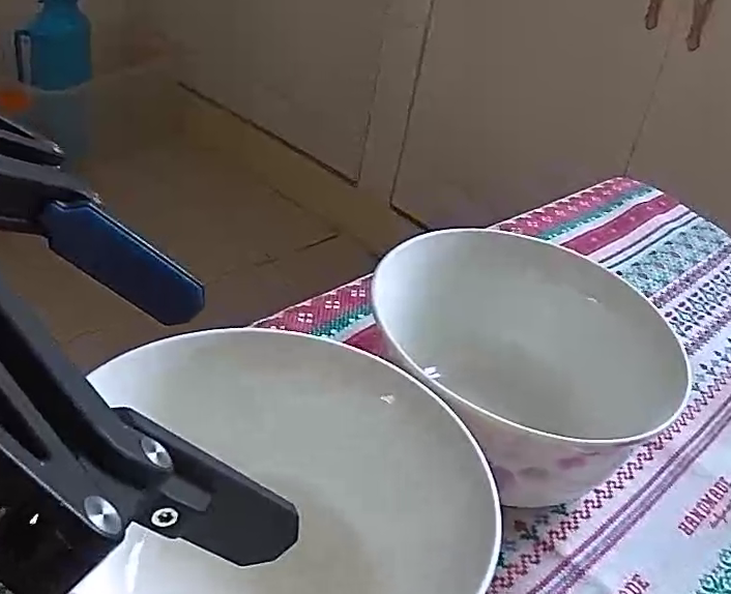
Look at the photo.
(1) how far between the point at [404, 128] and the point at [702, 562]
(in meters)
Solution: 1.10 m
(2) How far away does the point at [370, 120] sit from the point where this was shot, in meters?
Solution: 1.32 m
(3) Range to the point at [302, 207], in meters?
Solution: 1.50 m
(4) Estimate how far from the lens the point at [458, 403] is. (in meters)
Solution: 0.21 m
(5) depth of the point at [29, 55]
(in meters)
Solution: 1.39 m
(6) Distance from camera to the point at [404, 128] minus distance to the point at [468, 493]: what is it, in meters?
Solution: 1.09 m
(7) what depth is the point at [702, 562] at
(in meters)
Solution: 0.24 m
